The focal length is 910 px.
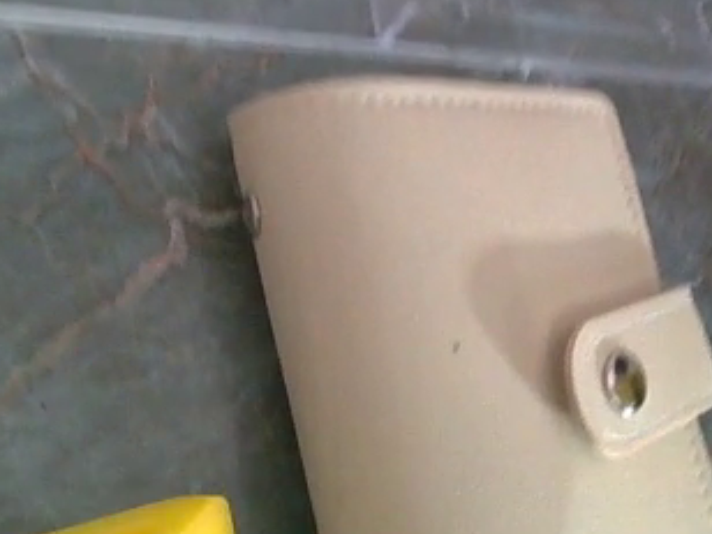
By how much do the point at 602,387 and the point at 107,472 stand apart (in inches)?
2.81

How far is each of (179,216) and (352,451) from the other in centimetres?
4.4

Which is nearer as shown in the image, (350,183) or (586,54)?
(350,183)

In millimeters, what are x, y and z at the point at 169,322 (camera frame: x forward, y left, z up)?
(136, 26, -8)

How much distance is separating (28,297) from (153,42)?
0.044m

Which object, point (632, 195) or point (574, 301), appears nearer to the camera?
point (574, 301)

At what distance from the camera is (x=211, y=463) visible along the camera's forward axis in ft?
0.440

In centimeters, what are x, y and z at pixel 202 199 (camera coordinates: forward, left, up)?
(14.3, 2.3, 1.0)

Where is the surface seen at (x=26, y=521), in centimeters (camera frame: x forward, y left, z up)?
(12.2, 4.1, -3.2)

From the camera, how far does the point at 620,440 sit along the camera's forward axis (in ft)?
0.451

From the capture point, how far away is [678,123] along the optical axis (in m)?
0.203

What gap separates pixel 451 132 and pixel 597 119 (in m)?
0.038

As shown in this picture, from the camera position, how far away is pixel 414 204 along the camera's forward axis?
0.438 feet

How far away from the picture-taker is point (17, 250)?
0.129 metres

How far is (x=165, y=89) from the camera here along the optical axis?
0.474 ft

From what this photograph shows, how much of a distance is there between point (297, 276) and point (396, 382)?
0.81 inches

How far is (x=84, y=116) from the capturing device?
138 mm

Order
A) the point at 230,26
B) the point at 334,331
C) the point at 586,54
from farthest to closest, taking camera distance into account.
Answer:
1. the point at 586,54
2. the point at 230,26
3. the point at 334,331

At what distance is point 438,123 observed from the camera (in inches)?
5.48

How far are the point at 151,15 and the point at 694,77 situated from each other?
0.132 m

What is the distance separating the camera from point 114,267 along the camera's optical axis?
13.4 cm

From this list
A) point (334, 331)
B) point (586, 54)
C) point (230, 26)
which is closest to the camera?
point (334, 331)

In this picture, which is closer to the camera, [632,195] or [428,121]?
[428,121]
